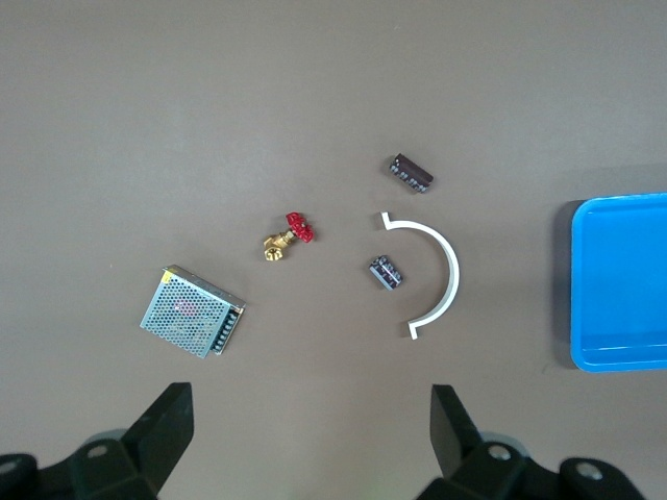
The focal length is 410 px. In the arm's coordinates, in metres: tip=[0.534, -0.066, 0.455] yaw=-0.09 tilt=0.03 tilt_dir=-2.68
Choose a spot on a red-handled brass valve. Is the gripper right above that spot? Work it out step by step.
Red-handled brass valve: pixel (299, 229)
Spot straight below the gripper: (337, 264)
Error right in the image ≈ -0.051 m
Error up in the image ≈ 0.056 m
Image right, in the arm's axes = (cos(yaw), sin(yaw)) = (cos(-0.09), sin(-0.09)) = (0.996, -0.090)
Image up, in the arm's axes = (-sin(yaw), cos(yaw)) = (0.090, 0.996)
Move = error right * image right + error up * image up = -0.051 * (0.996, -0.090) + 0.056 * (0.090, 0.996) = (-0.046, 0.060) m
New position = tip + move = (0.534, -0.066) + (-0.046, 0.060) = (0.488, -0.006) m
Length of the move = sqrt((-0.046)^2 + 0.060^2) = 0.076 m
Lined up (within 0.02 m)? 0.076 >= 0.02, so no
